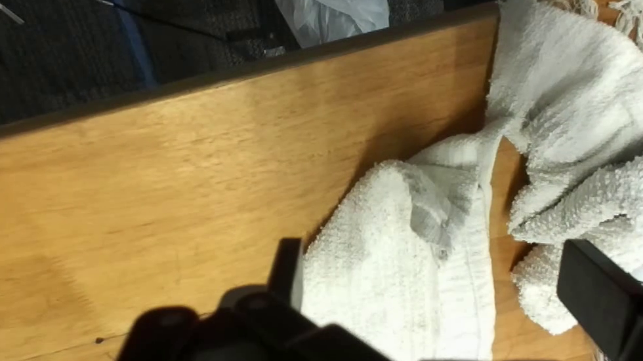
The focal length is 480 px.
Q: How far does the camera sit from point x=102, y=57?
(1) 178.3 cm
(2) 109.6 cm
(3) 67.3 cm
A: 2
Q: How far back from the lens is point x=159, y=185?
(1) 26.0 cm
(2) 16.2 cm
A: 1
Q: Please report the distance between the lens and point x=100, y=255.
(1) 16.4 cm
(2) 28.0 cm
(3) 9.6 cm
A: 2
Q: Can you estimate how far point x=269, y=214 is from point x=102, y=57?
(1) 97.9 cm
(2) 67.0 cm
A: 1
